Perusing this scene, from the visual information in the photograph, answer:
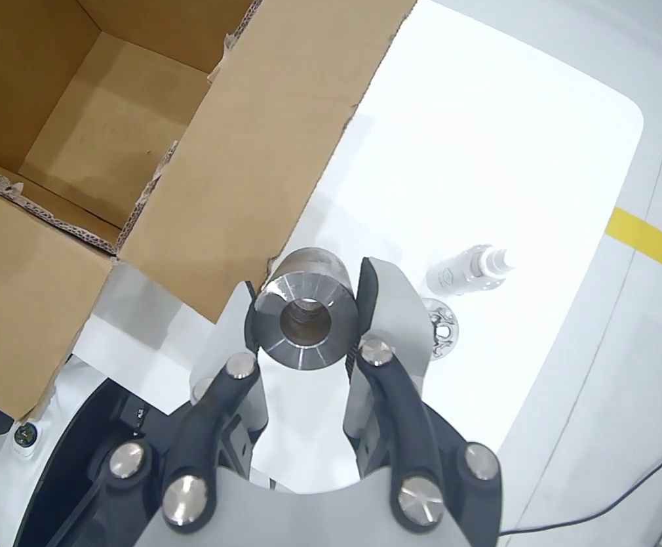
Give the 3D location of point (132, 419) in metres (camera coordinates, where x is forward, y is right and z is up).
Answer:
(0.684, -0.450, -0.336)

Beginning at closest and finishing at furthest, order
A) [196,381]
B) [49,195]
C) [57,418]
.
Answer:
[196,381] < [49,195] < [57,418]

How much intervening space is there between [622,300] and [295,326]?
3.973ft

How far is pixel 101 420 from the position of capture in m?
0.655

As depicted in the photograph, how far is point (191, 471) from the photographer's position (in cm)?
6.3

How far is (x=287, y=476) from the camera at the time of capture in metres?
0.332

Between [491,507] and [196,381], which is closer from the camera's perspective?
[491,507]

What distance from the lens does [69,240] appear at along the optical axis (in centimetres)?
19.9

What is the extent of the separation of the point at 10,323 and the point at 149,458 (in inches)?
8.10

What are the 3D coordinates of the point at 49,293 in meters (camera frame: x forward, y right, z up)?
(0.193, -0.184, -0.014)

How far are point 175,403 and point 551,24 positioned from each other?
1.608 metres

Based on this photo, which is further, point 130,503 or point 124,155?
point 124,155

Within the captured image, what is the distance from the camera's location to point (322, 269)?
0.383 feet

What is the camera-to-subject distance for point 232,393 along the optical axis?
0.082 meters

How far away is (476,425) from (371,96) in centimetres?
39.4

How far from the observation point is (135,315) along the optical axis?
0.360 meters

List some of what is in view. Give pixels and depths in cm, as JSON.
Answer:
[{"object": "short steel cylinder", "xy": [306, 319], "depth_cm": 11.9}, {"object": "small white bottle", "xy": [465, 268], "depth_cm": 26.5}]

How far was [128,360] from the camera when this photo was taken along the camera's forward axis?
355 mm
